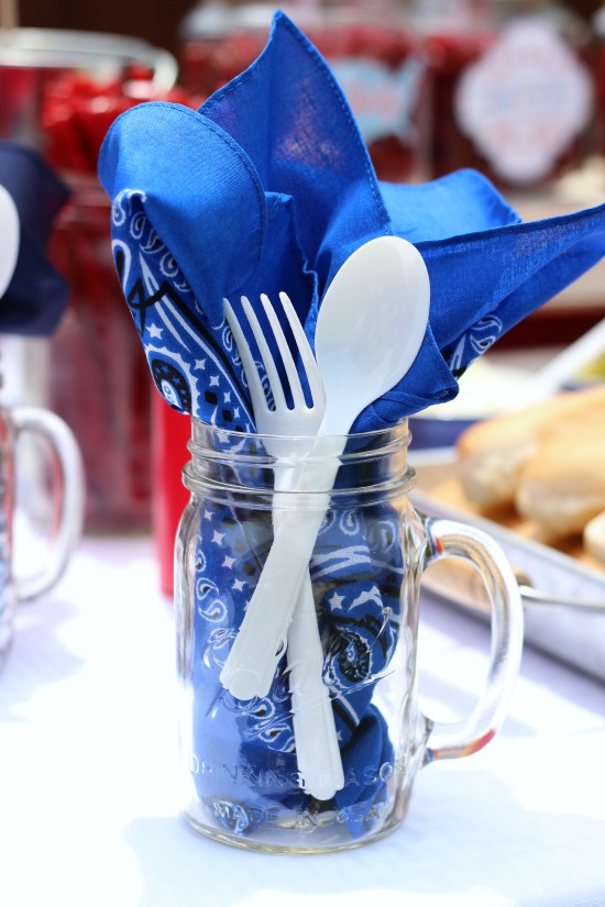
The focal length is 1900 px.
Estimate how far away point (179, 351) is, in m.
0.603
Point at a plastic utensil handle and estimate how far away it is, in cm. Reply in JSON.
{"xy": [309, 683], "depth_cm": 60.0}
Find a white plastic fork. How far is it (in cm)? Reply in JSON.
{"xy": [287, 477], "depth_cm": 60.1}
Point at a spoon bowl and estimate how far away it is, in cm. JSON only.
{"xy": [370, 327], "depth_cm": 59.1}
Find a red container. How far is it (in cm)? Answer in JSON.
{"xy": [101, 368], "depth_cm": 94.6}
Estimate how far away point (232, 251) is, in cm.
58.8
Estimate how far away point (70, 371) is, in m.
0.948
